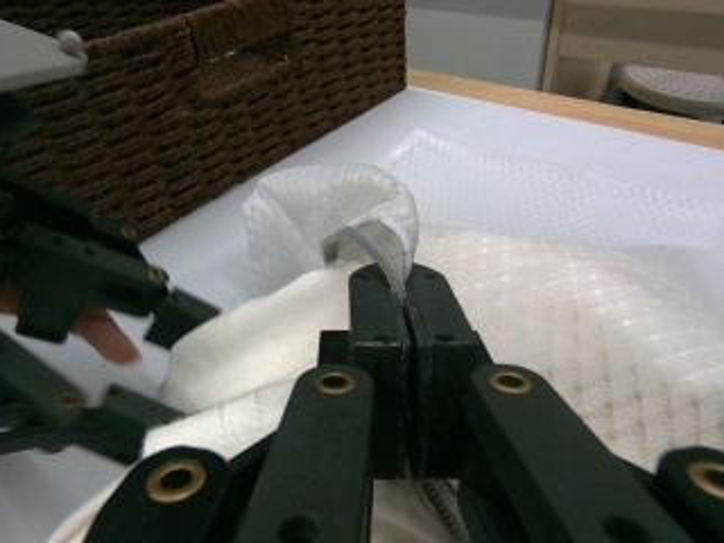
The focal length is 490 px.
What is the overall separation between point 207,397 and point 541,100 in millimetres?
422

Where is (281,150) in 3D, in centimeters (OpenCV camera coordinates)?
(-6.4, -9.6, 38.7)

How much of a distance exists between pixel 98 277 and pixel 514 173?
0.28 metres

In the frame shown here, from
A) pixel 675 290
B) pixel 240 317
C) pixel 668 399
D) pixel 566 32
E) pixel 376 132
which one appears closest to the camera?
pixel 668 399

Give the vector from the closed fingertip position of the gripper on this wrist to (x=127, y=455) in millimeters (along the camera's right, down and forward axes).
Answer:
(-66, 41, 12)

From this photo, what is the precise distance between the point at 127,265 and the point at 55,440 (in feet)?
0.21

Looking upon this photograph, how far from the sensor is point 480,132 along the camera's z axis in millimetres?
400

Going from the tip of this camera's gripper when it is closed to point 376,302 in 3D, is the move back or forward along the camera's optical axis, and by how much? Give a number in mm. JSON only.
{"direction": "back", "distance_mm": 18}

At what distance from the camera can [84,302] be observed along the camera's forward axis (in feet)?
0.55

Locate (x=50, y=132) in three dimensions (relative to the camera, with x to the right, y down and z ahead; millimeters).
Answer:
(-165, -74, 256)

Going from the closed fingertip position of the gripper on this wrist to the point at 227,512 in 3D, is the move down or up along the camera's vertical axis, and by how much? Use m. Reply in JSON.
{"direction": "down", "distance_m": 0.020}

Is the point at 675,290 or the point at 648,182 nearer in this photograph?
the point at 675,290

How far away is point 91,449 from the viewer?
0.397 feet

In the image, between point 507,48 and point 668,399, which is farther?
point 507,48

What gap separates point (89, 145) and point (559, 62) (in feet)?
4.68

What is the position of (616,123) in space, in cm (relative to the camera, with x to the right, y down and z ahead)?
(21.7, -12.7, 42.4)

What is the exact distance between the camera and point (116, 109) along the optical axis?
0.910 feet

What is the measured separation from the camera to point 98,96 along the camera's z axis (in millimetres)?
268

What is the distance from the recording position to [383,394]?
0.08 meters

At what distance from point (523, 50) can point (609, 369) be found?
1.45m

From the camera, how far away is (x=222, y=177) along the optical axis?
1.159 feet

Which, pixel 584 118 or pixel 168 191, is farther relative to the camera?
pixel 584 118

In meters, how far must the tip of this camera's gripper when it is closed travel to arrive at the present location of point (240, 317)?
0.07

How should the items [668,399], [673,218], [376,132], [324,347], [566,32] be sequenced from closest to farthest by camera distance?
[324,347] → [668,399] → [673,218] → [376,132] → [566,32]

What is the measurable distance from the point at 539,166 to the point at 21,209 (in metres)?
0.31

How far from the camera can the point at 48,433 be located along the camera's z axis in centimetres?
12.1

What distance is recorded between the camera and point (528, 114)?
422 mm
